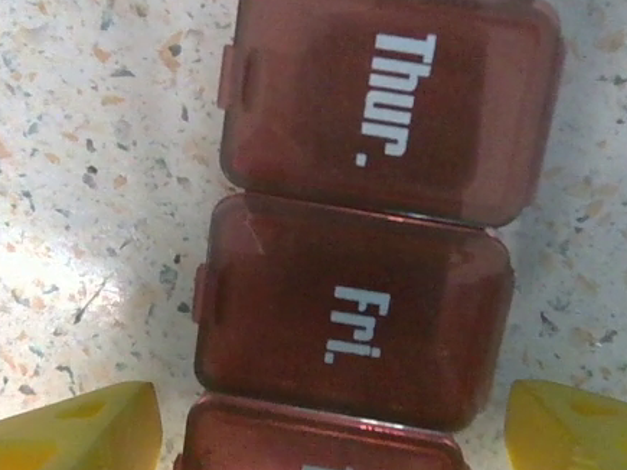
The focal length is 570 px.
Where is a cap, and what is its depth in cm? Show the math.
Location: (381, 92)
Edge pixels: (222, 68), (551, 116)
Size in pixels = √((551 − 222)² + (116 − 68)²) = 332 px
Real size ≈ 4.3 cm
Depth = focal length × real size ÷ size in pixels = 570 × 4.3 ÷ 332 = 7.4 cm
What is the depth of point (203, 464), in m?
0.08
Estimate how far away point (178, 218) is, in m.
0.10
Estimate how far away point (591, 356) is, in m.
0.10
